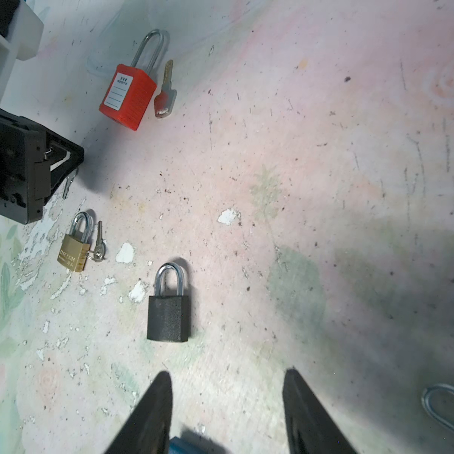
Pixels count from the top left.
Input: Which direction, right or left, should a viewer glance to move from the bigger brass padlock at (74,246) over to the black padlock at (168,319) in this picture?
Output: right
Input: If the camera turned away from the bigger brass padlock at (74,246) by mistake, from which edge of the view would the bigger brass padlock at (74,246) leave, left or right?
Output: left
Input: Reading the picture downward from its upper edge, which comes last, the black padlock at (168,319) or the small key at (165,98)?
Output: the black padlock
